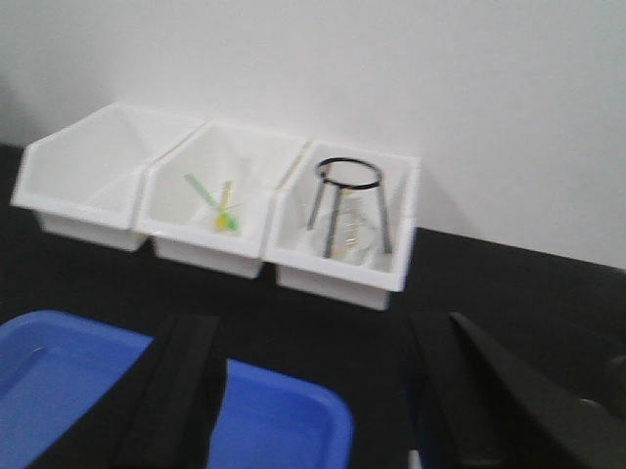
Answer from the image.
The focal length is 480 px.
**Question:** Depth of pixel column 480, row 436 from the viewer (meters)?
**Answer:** about 0.076m

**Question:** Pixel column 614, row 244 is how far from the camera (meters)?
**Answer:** about 0.683m

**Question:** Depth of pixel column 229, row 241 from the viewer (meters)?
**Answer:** about 0.553m

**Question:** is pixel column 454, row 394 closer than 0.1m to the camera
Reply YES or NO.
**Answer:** YES

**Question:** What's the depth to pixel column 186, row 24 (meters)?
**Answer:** about 0.676m

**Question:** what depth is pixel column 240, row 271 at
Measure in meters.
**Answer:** about 0.594m

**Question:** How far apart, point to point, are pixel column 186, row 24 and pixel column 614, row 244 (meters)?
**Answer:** about 0.674m

